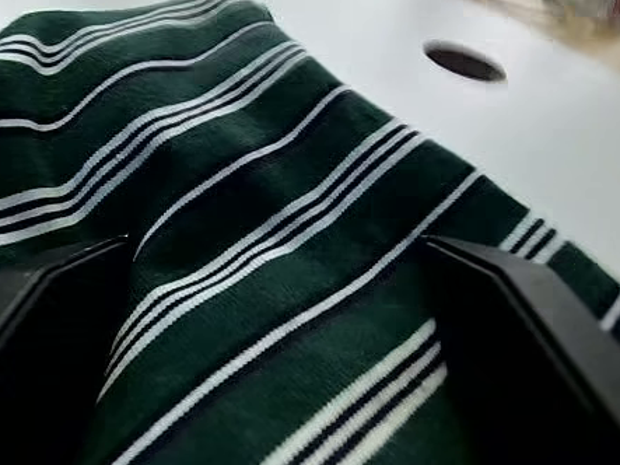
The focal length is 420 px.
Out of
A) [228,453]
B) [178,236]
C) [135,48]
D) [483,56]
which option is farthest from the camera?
[483,56]

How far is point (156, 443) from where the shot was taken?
0.072 meters

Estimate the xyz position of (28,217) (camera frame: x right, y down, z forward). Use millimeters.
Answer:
(-65, -3, 94)

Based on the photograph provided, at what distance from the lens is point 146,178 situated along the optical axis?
10.6cm

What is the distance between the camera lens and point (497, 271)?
76 mm

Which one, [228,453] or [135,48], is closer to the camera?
[228,453]

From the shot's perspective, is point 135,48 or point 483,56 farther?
point 483,56

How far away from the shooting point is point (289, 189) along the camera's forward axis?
110mm

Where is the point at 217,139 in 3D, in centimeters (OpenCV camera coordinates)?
(-2.5, -2.5, 11.3)

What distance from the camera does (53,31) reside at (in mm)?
130

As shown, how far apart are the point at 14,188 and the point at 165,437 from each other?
0.068 m

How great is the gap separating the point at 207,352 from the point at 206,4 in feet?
0.390

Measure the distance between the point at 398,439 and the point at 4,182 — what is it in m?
0.101

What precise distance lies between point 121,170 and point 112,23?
0.062 metres

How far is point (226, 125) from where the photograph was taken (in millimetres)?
116

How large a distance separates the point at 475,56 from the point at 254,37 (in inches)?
7.05

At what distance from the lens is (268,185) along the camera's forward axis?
109 mm

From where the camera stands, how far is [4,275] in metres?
0.068

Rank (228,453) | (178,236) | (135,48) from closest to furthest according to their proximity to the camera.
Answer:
(228,453)
(178,236)
(135,48)

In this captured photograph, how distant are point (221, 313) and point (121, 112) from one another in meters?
0.069

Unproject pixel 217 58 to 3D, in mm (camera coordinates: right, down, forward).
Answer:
(-29, -54, 129)

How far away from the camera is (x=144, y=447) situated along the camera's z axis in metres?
0.072
